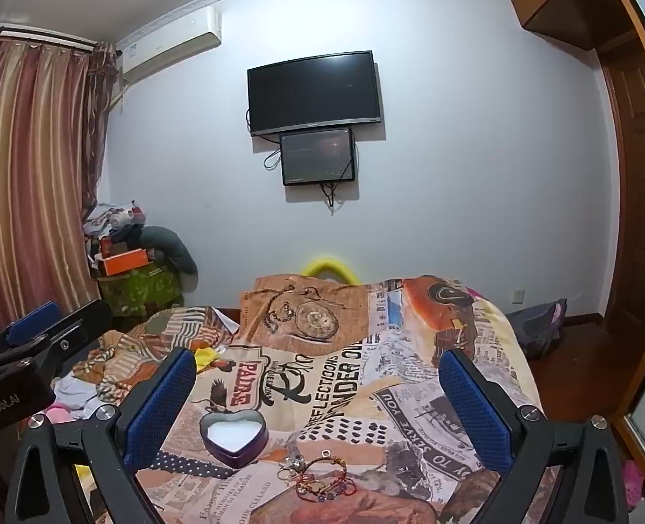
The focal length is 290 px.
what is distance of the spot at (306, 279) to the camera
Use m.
roughly 1.005 m
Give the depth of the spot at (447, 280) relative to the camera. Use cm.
roughly 92.9 cm
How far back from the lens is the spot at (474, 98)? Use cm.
roughly 129.2 cm
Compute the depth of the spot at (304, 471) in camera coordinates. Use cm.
roughly 27.4 cm
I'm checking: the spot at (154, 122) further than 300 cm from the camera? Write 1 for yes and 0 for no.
0
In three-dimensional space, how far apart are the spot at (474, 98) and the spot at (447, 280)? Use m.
roughly 1.152 m
